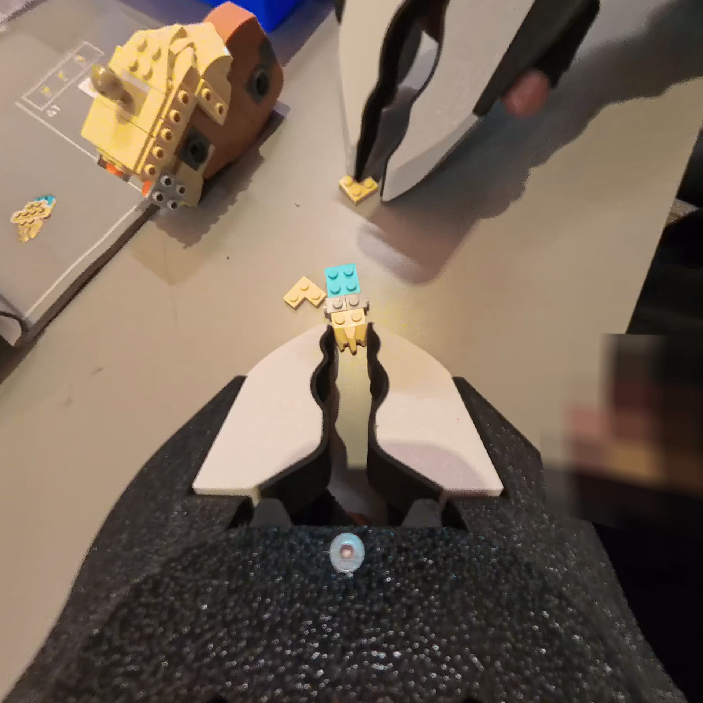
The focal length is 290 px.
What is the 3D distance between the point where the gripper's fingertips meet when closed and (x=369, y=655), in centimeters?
11.6

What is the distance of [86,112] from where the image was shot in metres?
0.181

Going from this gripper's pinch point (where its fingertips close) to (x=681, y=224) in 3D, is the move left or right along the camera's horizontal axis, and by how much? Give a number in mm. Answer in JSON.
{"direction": "right", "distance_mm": 227}

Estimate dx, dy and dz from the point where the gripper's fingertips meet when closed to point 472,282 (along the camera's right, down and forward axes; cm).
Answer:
(6.3, -2.5, 0.9)

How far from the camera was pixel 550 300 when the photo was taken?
14.8 centimetres

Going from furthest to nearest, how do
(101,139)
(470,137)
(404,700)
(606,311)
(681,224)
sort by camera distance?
1. (681,224)
2. (470,137)
3. (606,311)
4. (101,139)
5. (404,700)

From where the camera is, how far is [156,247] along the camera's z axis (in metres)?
0.164

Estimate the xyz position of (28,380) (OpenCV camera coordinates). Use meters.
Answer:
(-0.165, 0.015, 0.150)

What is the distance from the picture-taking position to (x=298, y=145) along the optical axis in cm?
17.4

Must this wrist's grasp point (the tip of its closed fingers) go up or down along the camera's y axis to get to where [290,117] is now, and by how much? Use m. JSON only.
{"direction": "up", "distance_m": 0.131}

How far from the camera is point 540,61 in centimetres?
11.3

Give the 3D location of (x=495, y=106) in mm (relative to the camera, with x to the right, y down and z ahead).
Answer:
(85, -144, 174)

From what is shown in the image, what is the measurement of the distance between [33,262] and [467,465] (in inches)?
9.09

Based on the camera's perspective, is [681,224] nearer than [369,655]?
No

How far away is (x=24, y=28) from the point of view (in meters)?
0.202

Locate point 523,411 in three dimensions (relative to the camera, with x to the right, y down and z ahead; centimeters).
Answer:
(8.1, 2.8, 13.8)

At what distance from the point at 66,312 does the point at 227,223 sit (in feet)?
0.320

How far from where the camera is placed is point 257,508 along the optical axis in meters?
0.058

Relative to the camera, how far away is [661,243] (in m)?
0.196

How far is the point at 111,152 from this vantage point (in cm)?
12.5

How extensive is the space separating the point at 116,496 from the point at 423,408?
0.150m

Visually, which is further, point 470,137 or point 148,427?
point 470,137

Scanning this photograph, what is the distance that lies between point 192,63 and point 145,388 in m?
0.144

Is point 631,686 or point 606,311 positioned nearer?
point 631,686

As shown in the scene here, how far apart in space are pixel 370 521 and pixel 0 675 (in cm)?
16.7

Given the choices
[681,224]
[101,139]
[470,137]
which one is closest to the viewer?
[101,139]

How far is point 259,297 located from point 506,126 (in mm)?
172
